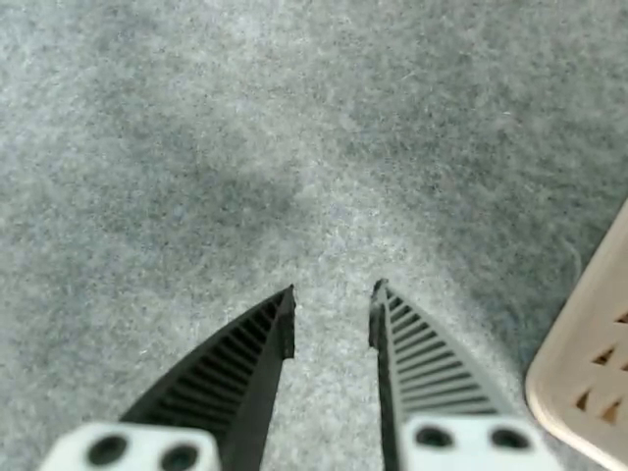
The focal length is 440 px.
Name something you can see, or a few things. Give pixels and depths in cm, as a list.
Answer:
- basket [589,373]: 14.2 cm

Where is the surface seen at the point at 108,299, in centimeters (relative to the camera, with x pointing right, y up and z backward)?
(-8.2, -2.6, -17.8)

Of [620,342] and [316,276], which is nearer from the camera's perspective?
[620,342]

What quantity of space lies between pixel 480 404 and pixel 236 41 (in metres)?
0.17

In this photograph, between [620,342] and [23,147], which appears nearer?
[620,342]

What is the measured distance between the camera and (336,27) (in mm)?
188

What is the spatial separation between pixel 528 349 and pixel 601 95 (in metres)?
0.10

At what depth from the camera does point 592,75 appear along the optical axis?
179 mm

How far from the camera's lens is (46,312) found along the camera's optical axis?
178 millimetres

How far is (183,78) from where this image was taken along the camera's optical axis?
189mm

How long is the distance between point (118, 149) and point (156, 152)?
0.02 meters

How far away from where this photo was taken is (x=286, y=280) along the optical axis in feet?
0.57

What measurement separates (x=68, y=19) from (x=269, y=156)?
111 mm

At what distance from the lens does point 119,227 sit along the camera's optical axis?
182 millimetres

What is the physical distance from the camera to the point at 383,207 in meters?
0.18

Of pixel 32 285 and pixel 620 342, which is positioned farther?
pixel 32 285

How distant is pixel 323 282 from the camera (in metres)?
0.17

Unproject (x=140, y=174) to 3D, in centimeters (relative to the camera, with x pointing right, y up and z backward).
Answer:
(-7.2, 2.5, -18.4)
